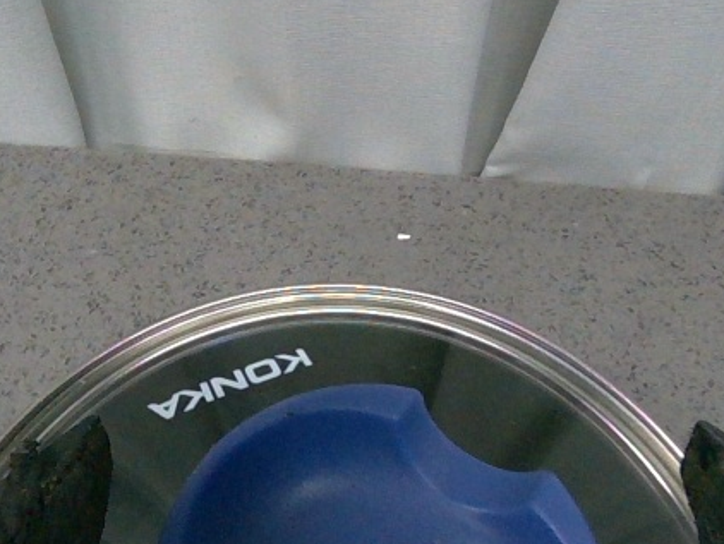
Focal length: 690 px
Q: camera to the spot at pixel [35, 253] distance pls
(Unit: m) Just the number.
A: 0.288
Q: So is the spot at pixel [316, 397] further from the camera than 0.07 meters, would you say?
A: Yep.
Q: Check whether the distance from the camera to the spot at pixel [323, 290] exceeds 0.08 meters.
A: Yep.
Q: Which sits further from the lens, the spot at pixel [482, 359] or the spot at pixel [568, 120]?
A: spot at pixel [568, 120]
